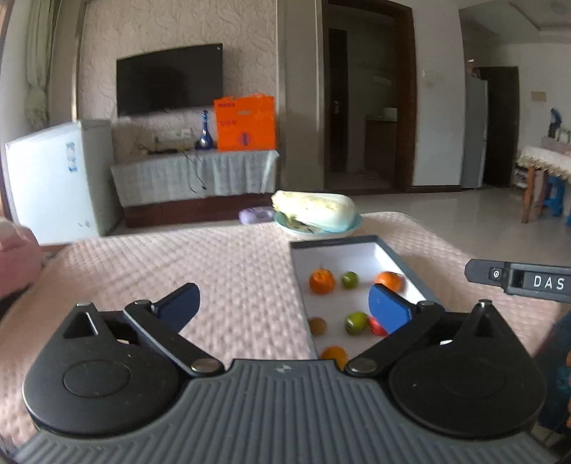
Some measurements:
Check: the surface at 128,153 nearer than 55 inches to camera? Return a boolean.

false

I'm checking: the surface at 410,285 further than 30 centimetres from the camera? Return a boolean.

true

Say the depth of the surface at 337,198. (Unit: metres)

~0.591 metres

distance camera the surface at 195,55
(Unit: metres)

~1.750 metres

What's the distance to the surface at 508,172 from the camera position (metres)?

~2.986 metres

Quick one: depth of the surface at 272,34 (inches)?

~73.7 inches

